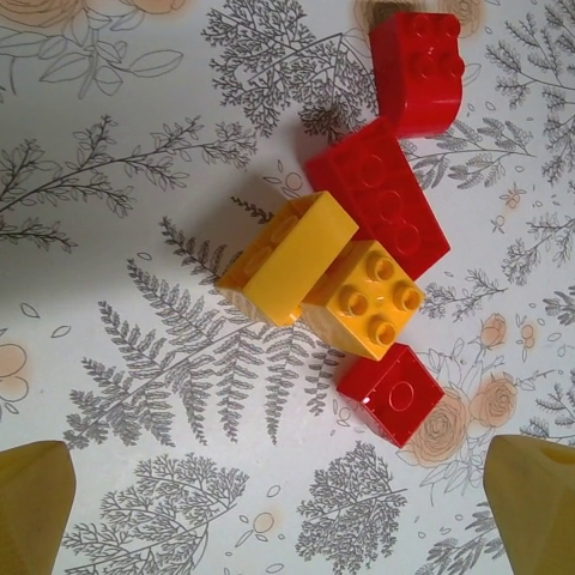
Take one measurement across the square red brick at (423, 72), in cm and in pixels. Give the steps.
Actual span ≈ 3.7 cm
Opposite edges: (375, 79), (463, 68)
Span in pixels = sqrt((463 - 375)^2 + (79 - 68)^2) = 89 px
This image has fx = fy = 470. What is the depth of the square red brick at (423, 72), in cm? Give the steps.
Distance from the camera = focal length * actual span / span in pixels = 470 * 3.7 / 89 = 19.5 cm
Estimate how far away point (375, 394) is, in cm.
18.9
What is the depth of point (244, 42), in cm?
18.1
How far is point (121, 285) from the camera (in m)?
0.169
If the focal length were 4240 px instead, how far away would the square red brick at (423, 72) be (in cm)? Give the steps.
Distance from the camera = focal length * actual span / span in pixels = 4240 * 3.7 / 89 = 176.3 cm
